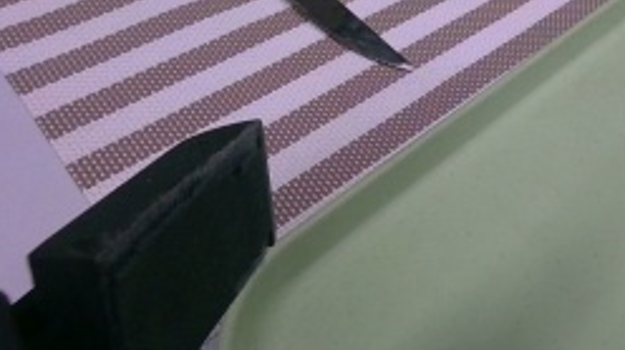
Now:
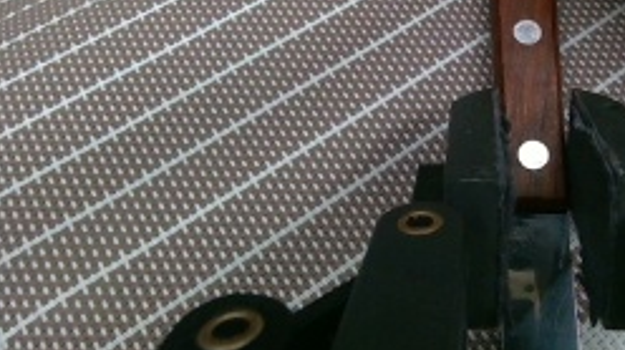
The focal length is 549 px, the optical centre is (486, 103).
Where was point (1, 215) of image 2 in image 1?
out of view
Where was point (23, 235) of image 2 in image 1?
out of view
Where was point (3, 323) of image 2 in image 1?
out of view
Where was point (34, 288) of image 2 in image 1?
out of view
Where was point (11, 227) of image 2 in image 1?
out of view
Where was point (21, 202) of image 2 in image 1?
out of view
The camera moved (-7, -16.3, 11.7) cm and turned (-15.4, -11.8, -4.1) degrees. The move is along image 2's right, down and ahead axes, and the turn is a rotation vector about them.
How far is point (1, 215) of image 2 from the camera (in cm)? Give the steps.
Match in image 1: out of view, so can't triangulate
Depth by eye ≈ 10.6 cm
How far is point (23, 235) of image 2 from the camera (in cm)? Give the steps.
Match in image 1: out of view, so can't triangulate
Depth by eye ≈ 10.5 cm
